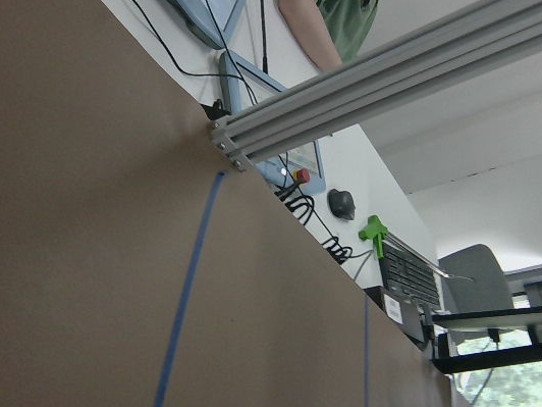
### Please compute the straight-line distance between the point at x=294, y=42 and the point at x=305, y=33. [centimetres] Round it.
3 cm

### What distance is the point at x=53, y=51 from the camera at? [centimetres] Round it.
42 cm

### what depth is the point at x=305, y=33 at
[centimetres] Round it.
117 cm

